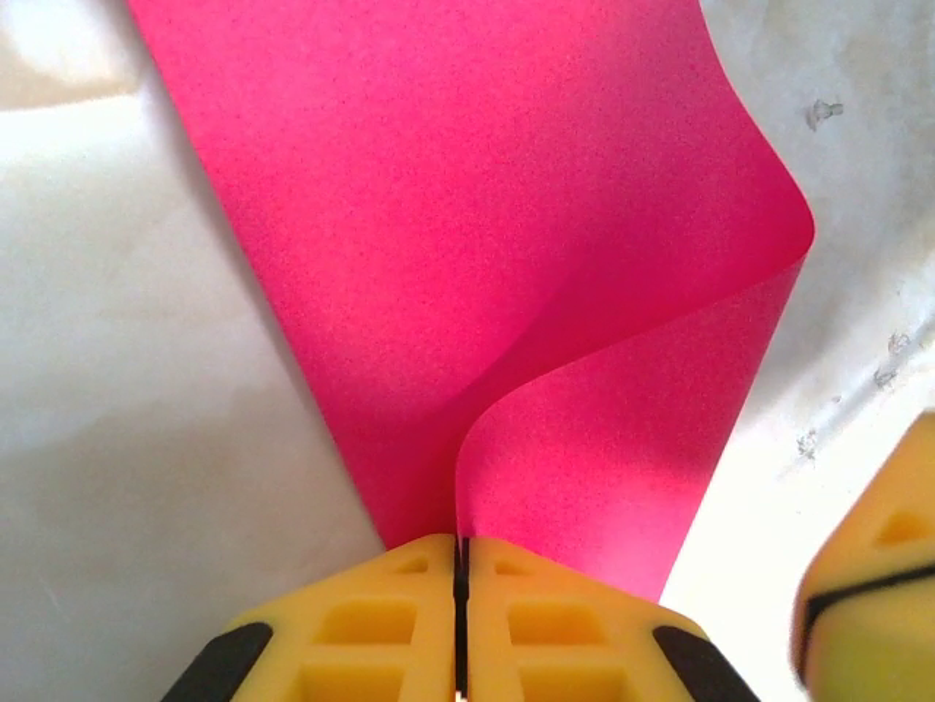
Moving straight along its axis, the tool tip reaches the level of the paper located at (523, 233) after 0.024 m.
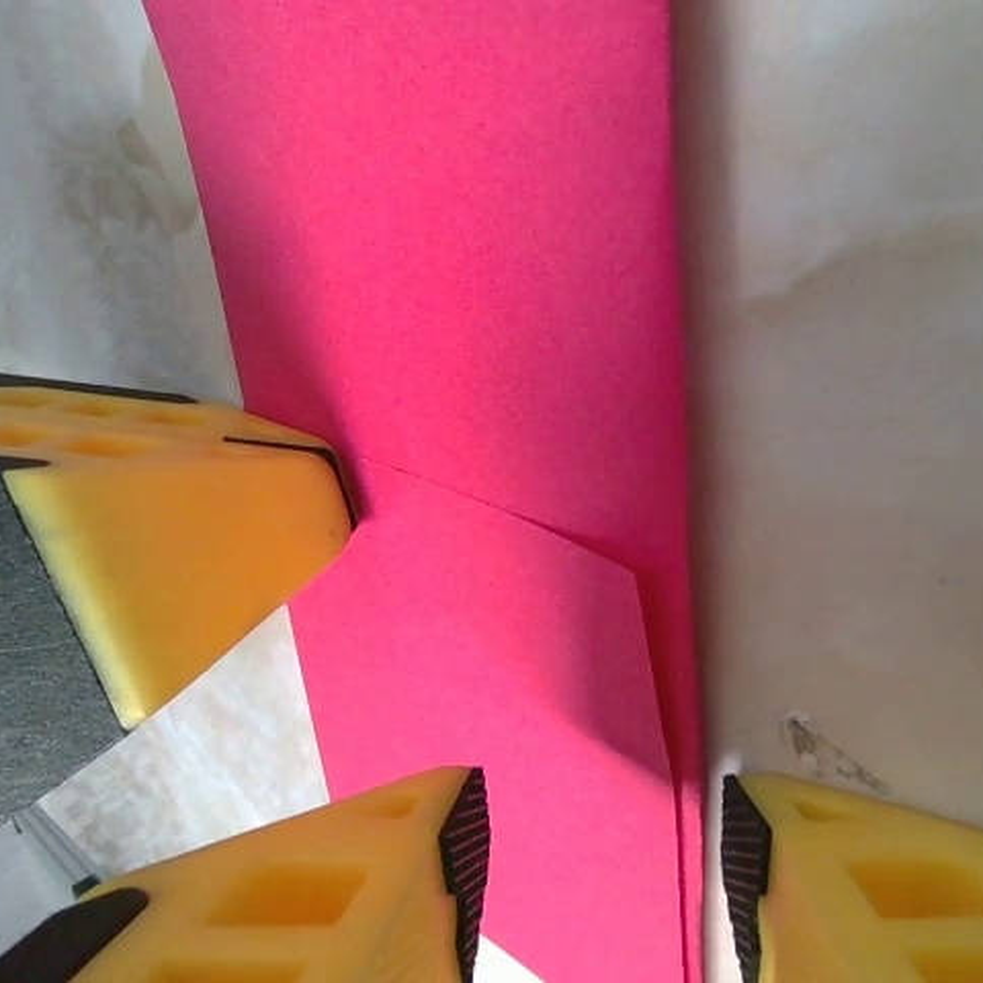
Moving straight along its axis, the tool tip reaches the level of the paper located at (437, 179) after 0.029 m.
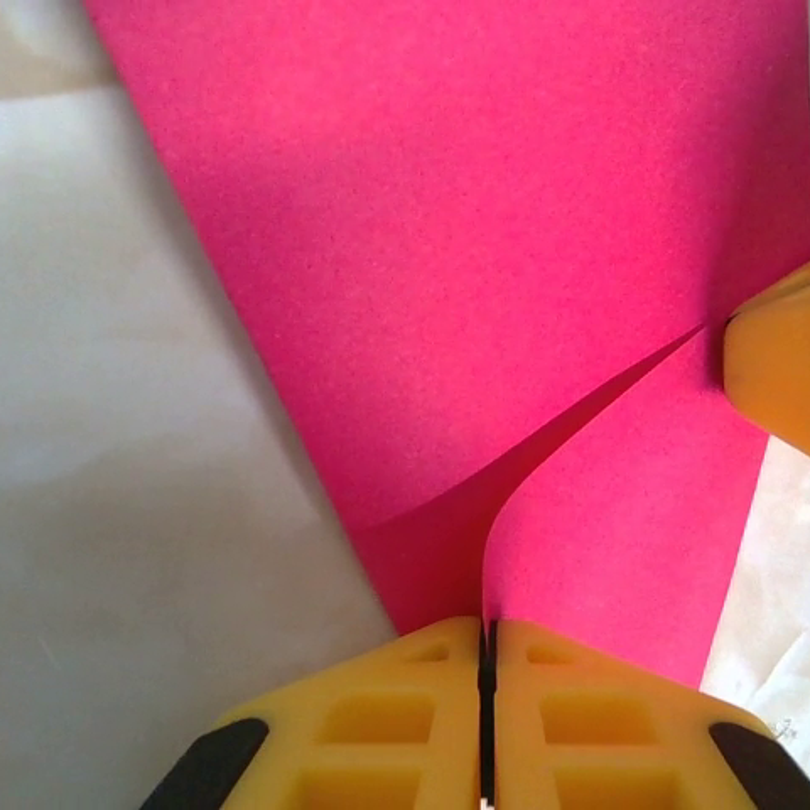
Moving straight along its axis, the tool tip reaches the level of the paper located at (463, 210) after 0.018 m.
